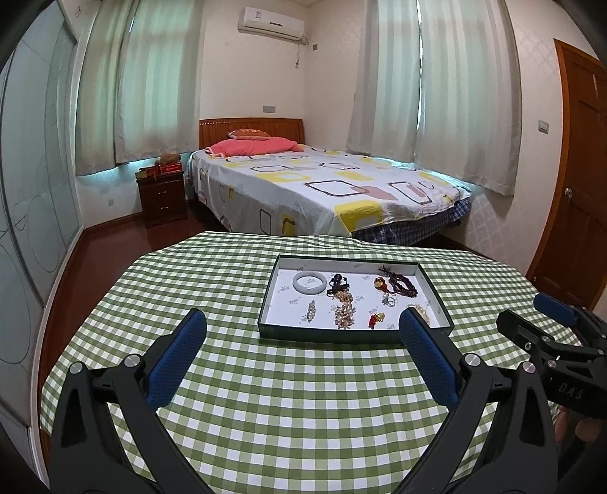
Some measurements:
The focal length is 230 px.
<question>What distance is the spot at (x=231, y=349) from the camera at? Give it in cm. Leave out the unit.</question>
<answer>32.5</answer>
<question>Figure out whether the spot at (x=288, y=334) or the spot at (x=477, y=243) is nearer the camera.</question>
<answer>spot at (x=288, y=334)</answer>
<question>What's the distance from my viewpoint to the spot at (x=323, y=78)? Give it in cm. Leave out the unit.</question>
<answer>227.3</answer>
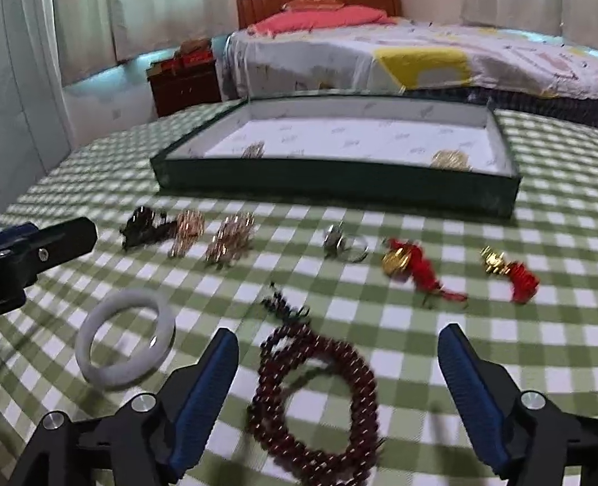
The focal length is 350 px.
<question>What distance is the spot at (x=406, y=480) from the camera at? Give it in cm. Leave out the unit.</question>
<answer>10.0</answer>
<question>Figure out whether the spot at (x=227, y=197) or the spot at (x=109, y=58) is nearer the camera.</question>
<answer>spot at (x=227, y=197)</answer>
<question>What's the distance from my viewpoint to the spot at (x=491, y=324)? Give it in cm. Leave out the unit.</question>
<answer>15.2</answer>
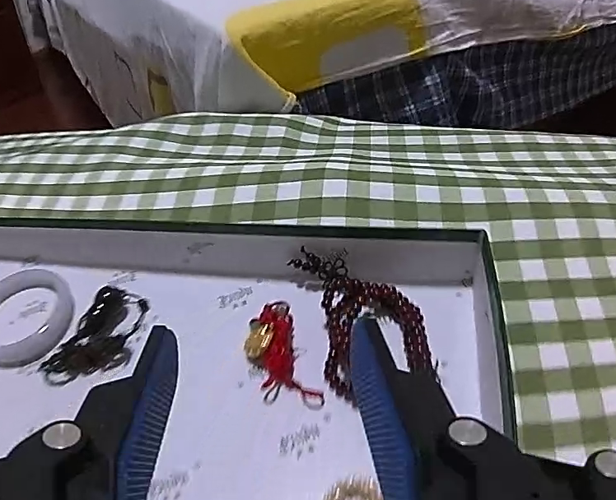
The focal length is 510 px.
<question>What distance is the spot at (x=364, y=192) from the camera at? Give it in cm. Leave out the unit.</question>
<answer>30.7</answer>
<question>Figure out whether the spot at (x=352, y=115) or the spot at (x=131, y=229) is nearer the camera.</question>
<answer>spot at (x=131, y=229)</answer>
<question>What's the distance from my viewpoint to the spot at (x=81, y=148)? Give it in cm. Leave out the unit.</question>
<answer>40.3</answer>
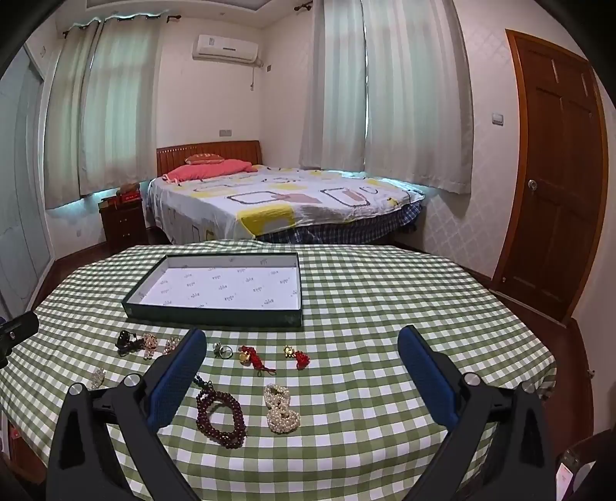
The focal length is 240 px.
<question>What distance is the spot at (x=230, y=241) from the camera at? Give it in cm. Leave out the unit.</question>
<answer>71.1</answer>
<question>Figure out whether the spot at (x=256, y=407) or the spot at (x=231, y=364) is nearer the camera.</question>
<answer>spot at (x=256, y=407)</answer>
<question>What's the distance from my viewpoint to the spot at (x=157, y=344)? Give it in cm. Leave out the unit.</question>
<answer>30.5</answer>
